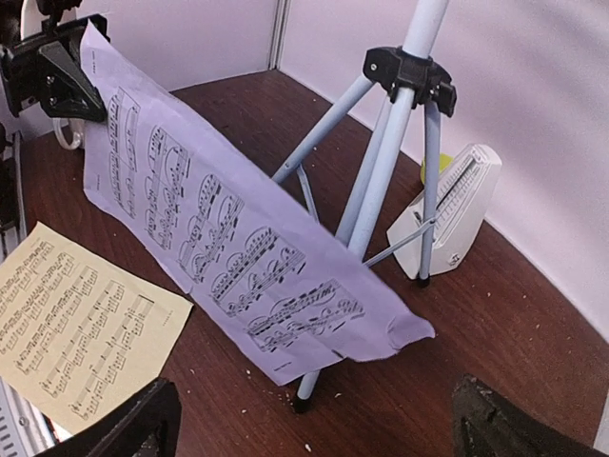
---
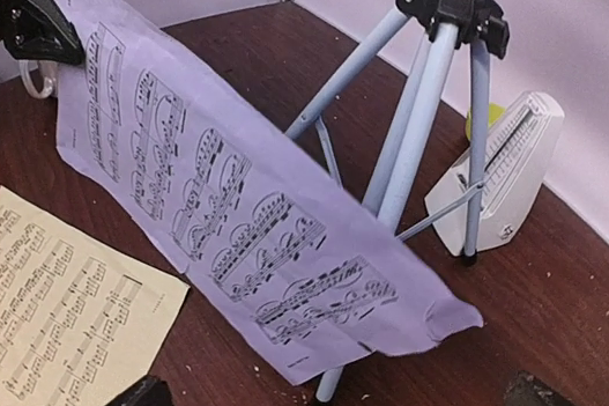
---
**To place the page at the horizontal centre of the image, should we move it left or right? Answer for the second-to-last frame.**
Right

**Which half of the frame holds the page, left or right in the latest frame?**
Left

